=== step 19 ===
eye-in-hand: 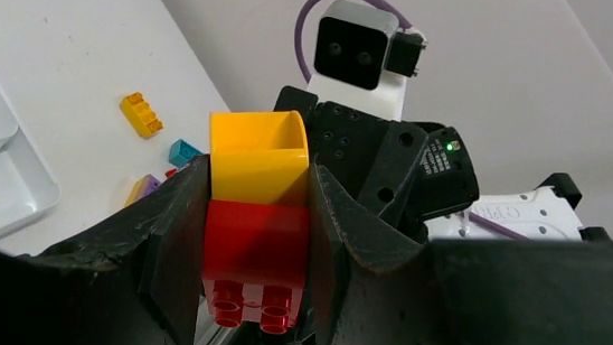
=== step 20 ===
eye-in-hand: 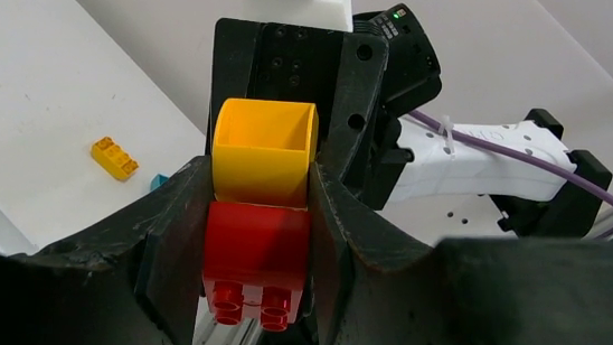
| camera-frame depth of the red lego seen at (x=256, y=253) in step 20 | 0.13 m |
